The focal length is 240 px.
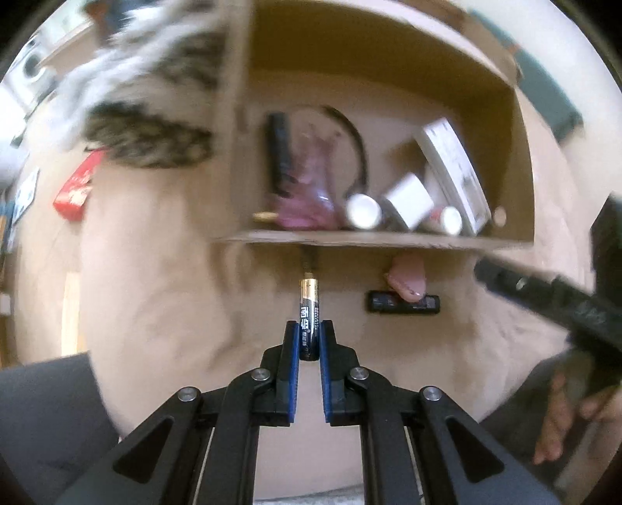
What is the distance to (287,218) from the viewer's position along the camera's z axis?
191mm

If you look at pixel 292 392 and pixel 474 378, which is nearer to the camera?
pixel 292 392

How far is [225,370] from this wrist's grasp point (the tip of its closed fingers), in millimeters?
91

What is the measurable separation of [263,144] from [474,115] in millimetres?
286

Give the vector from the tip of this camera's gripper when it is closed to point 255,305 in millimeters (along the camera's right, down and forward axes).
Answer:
(-42, -2, 54)

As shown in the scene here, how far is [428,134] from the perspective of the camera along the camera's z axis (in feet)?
0.619

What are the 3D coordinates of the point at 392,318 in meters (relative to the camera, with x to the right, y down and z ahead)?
(0.075, 0.049, 0.203)

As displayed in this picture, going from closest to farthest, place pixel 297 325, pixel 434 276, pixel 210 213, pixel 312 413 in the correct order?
pixel 297 325, pixel 312 413, pixel 210 213, pixel 434 276

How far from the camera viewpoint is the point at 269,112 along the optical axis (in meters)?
0.191

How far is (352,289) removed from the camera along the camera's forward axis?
202mm

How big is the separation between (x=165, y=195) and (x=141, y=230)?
0.134 feet

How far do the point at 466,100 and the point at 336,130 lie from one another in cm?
18.5

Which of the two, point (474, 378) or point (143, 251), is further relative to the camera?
point (474, 378)

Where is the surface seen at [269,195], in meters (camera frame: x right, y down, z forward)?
(-0.034, -0.060, 0.203)

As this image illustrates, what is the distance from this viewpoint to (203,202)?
19.5 cm

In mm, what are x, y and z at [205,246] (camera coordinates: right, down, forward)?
(-87, -15, 187)

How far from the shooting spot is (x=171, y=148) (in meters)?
0.186

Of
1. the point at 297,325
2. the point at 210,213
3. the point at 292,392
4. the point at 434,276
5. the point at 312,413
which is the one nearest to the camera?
the point at 292,392

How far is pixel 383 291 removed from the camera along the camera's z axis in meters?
0.204

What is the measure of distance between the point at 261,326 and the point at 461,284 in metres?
0.211

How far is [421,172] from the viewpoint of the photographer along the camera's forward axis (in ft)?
0.747

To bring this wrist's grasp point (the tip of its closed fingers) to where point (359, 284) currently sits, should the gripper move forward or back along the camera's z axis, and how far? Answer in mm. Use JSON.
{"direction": "forward", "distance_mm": 73}

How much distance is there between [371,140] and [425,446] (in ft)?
0.802

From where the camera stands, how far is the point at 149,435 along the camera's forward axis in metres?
0.043

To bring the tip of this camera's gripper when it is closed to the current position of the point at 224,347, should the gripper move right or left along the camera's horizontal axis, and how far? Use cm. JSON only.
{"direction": "left", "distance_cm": 6.6}

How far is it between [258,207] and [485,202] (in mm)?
243
